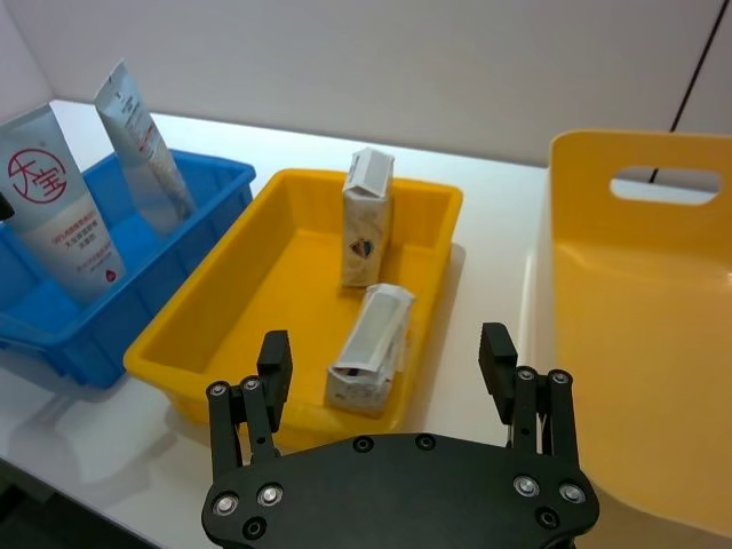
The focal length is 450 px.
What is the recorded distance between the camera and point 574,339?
359mm

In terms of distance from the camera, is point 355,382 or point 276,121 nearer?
point 355,382

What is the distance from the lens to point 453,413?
31.9 centimetres

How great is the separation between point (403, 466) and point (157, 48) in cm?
70.5

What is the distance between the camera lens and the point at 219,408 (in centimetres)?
14.7

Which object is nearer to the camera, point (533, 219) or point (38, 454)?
point (38, 454)

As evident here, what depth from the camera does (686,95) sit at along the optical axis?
443 mm

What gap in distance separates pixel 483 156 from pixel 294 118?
0.867 feet

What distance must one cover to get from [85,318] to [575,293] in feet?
1.264

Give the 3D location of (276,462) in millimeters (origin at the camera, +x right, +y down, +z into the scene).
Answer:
(-24, 49, 116)

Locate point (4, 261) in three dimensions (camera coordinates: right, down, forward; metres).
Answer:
(-0.325, -0.011, 0.397)

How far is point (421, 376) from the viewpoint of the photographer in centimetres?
34.1

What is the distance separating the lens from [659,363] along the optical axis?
1.109ft

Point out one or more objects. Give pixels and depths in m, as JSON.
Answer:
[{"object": "tubes", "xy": [57, 219], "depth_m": 0.319}]

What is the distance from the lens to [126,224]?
492mm

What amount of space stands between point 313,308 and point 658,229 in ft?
1.016

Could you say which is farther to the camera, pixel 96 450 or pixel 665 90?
pixel 665 90

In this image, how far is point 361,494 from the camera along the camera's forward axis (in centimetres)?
10.6
